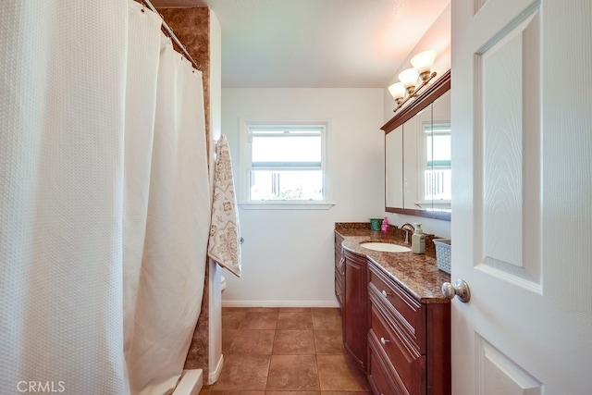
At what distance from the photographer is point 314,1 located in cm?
135

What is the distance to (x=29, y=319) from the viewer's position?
588mm

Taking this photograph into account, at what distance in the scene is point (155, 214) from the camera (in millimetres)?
1100

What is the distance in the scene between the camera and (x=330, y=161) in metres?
2.42

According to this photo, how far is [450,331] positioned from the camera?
2.46 feet

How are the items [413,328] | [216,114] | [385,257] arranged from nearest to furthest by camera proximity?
[413,328], [385,257], [216,114]

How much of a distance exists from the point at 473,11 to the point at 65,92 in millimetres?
1214

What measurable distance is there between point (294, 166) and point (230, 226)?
128cm

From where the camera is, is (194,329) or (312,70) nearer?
(194,329)

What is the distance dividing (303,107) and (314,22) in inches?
37.4

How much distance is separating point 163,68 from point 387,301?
161cm

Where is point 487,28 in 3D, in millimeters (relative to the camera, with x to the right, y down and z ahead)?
(504, -447, 572)

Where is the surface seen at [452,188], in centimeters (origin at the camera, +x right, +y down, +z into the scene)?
(51, -3, 71)

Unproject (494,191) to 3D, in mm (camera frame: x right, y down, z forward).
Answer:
(504, -14, 550)

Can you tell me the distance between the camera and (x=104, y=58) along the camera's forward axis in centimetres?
70

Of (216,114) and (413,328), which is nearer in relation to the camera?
(413,328)

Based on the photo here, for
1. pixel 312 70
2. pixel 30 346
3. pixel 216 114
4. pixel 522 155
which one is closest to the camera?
pixel 522 155

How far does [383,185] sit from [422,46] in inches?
50.0

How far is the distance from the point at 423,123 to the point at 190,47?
5.58 ft

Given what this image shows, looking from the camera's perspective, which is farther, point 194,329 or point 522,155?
point 194,329

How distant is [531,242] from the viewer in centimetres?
46

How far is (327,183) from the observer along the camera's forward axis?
8.02 ft

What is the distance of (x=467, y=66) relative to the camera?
2.11 ft
